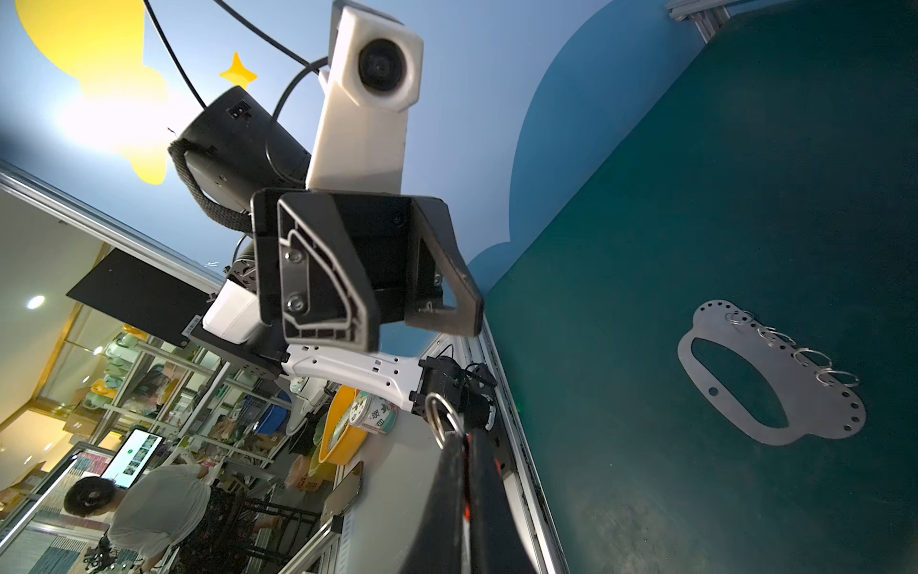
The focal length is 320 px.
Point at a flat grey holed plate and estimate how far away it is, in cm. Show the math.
Position in the image: (820, 414)
Opposite edges: (743, 432), (794, 341)
Apparent size = √((794 − 743)² + (432 − 341)²) = 104 px
True size ≈ 9.2 cm
Distance = focal length × true size ÷ apparent size = 320 × 9.2 ÷ 104 = 28.3 cm
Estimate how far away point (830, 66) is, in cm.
40.3
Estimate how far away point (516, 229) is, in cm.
75.0
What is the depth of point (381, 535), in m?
0.609
